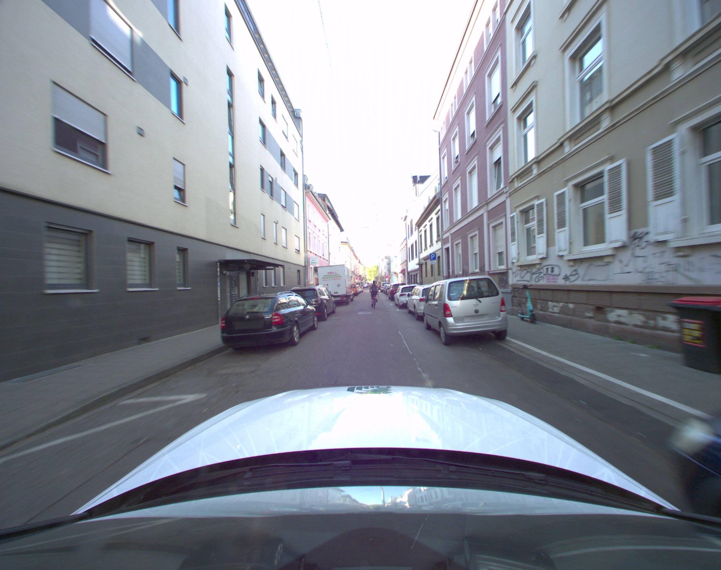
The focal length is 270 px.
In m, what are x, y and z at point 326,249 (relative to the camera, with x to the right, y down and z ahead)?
(-5.56, -4.73, 38.15)

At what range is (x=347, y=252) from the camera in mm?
70820

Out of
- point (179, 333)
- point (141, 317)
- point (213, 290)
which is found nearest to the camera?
point (141, 317)

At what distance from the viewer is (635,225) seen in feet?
18.3

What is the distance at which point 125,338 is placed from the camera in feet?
22.6

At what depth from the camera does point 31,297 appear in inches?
198

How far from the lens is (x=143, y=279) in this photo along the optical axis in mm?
7831

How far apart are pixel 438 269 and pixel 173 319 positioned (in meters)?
18.9

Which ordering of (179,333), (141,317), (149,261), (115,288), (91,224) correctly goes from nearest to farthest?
(91,224) → (115,288) → (141,317) → (149,261) → (179,333)

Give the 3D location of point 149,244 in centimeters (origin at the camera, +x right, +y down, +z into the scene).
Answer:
(-633, -113, 789)

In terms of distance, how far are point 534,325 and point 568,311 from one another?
3.04 feet

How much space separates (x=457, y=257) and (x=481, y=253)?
4.21 m

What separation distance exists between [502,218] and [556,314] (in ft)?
16.2

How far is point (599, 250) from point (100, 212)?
1183 centimetres

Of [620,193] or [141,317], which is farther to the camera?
[141,317]

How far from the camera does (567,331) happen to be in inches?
274

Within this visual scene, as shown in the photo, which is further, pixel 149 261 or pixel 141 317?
pixel 149 261

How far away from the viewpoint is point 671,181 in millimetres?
4824

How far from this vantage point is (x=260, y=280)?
1537cm

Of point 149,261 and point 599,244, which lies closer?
point 599,244

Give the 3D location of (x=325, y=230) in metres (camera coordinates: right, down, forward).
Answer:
(-5.63, -7.30, 38.04)

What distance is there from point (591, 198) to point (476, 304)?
4517 millimetres

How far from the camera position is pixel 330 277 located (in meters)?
21.3
